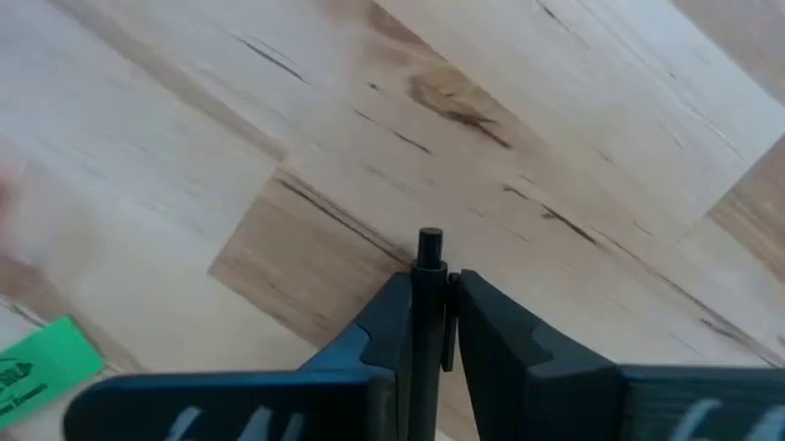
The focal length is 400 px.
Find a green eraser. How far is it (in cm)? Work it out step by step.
Location: (53, 360)
Opposite edges: (19, 342), (54, 398)
Span in pixels = √((54 − 19)² + (398 − 342)²) = 66 px
Real span ≈ 2.0 cm
Distance from the camera = focal length × real span / span in pixels = 400 × 2.0 / 66 = 12.1 cm
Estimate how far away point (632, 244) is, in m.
0.11
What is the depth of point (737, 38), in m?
0.10
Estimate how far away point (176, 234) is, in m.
0.11
